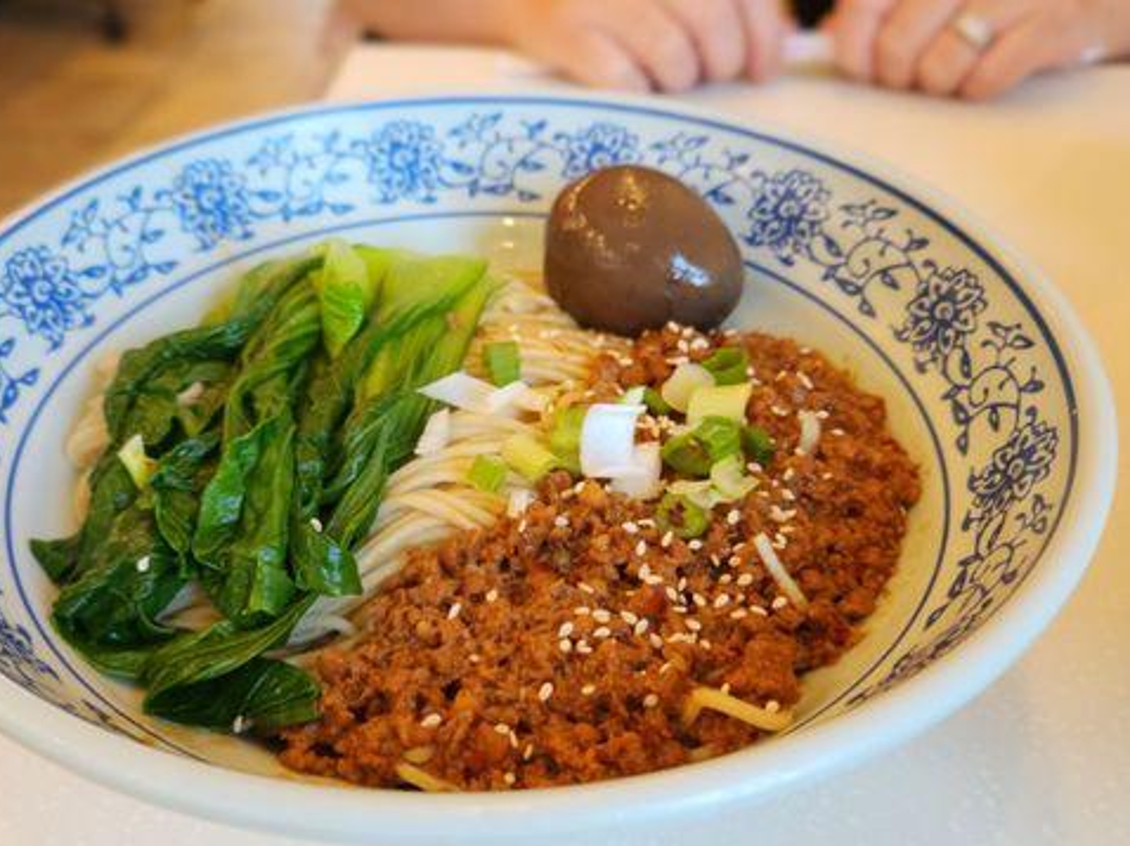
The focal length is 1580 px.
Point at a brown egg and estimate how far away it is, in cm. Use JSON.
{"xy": [639, 254], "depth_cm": 38.9}
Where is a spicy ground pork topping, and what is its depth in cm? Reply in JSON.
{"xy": [622, 606], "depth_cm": 32.5}
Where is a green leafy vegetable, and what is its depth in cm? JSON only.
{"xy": [256, 471], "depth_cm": 35.6}
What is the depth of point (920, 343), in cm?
36.7
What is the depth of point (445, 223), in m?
0.439
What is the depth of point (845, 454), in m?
0.349
